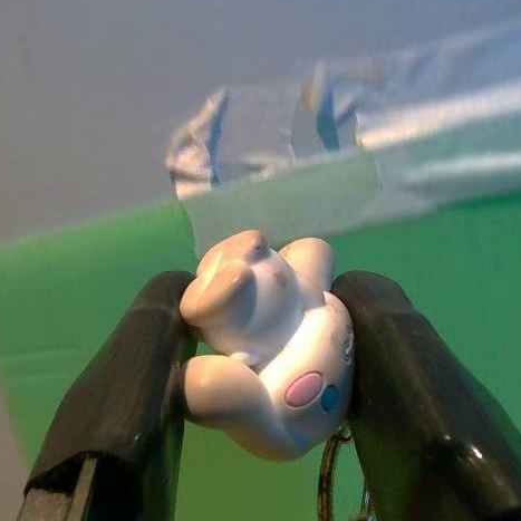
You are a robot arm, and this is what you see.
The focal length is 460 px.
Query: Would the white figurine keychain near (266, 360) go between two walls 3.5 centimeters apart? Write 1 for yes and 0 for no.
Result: 1
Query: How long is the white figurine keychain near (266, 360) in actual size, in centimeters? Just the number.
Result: 4
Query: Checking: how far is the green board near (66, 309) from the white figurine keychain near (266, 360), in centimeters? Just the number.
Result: 10
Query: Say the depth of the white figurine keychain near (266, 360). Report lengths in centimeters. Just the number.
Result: 8
